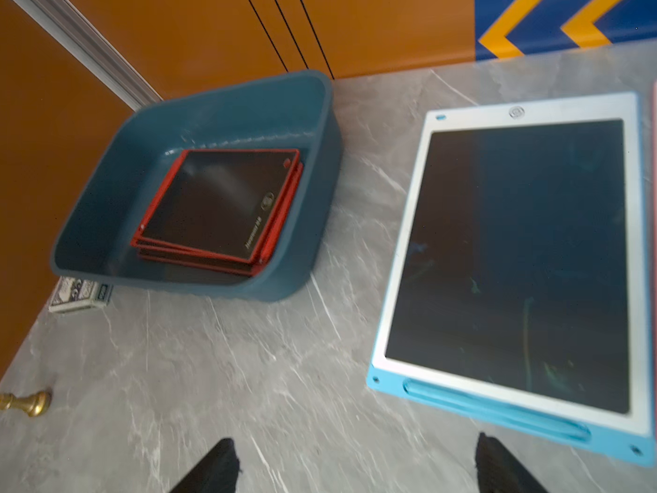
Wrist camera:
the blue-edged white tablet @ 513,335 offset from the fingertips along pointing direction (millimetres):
138
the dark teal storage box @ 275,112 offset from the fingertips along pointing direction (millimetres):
379
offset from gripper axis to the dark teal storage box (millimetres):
left: 108, up: 81
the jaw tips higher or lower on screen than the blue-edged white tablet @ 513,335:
lower
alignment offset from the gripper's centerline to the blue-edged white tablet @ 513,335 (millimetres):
right: 119, down: 60
